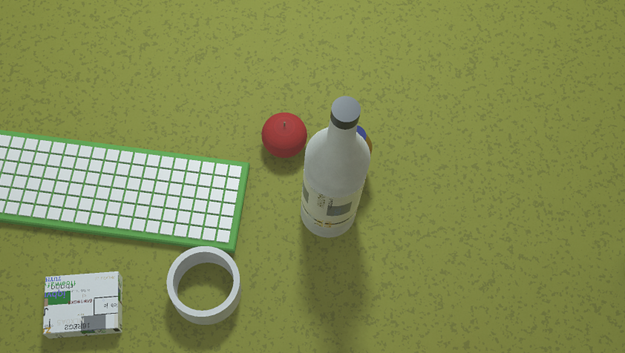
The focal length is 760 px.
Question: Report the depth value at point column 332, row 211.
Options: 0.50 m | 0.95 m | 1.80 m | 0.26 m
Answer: 0.95 m

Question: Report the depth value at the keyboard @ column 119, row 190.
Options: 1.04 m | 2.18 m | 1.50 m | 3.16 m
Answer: 1.04 m

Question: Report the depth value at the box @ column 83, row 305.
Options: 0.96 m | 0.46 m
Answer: 0.96 m

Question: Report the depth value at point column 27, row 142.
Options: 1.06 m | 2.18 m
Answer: 1.06 m

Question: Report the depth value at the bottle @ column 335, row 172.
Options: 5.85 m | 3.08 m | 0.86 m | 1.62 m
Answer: 0.86 m

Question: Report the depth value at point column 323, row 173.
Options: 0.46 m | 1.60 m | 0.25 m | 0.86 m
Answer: 0.86 m

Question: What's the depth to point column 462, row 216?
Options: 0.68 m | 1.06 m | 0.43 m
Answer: 1.06 m

